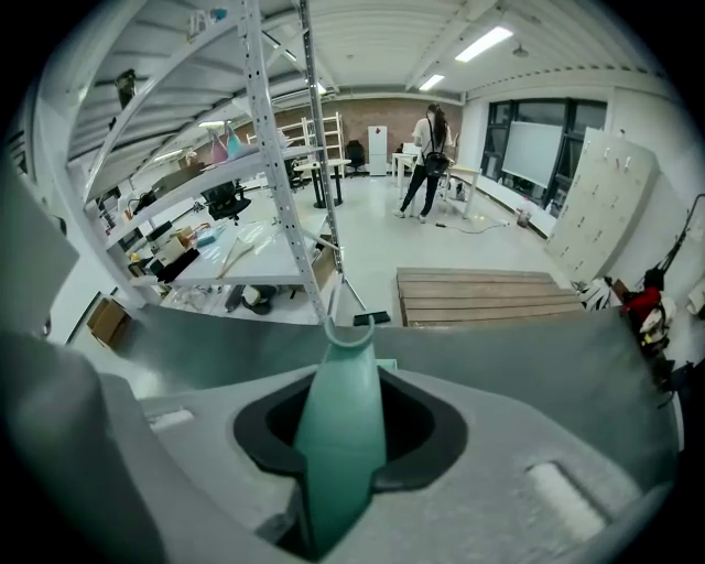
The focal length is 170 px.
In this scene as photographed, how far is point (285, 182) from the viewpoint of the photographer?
1.248 ft

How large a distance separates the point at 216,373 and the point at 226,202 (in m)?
2.507

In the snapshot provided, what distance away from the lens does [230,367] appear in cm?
64.0

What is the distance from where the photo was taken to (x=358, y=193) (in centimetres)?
333.8

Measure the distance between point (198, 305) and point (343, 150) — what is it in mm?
5322

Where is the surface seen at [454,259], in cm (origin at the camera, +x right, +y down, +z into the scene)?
(104.1, -25.0, 156.9)

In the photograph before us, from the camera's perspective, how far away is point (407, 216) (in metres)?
2.340

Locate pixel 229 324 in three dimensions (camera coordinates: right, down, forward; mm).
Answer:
(-709, 234, 811)

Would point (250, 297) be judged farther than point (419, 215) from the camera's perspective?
No

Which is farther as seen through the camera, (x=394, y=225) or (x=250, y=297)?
(x=394, y=225)

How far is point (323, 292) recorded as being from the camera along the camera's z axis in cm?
115.6

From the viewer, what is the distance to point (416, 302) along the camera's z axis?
108.9 centimetres

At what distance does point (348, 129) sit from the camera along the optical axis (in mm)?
3836

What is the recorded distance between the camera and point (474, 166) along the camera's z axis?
3576mm

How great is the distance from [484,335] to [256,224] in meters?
1.528

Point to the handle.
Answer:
(338, 429)

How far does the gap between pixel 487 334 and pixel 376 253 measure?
4.119 feet

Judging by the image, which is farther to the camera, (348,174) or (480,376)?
(348,174)
